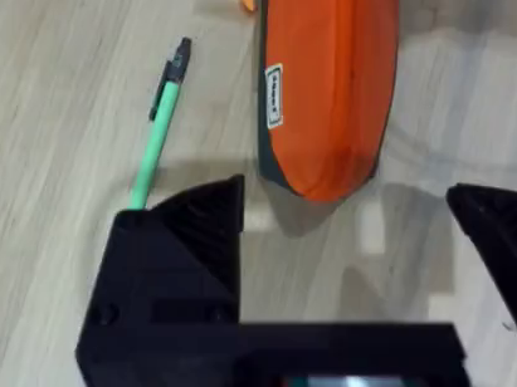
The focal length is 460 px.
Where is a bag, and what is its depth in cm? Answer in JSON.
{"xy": [330, 60], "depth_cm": 23.0}
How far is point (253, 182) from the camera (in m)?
0.315
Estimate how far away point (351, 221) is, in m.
0.311
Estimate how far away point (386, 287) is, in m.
0.306
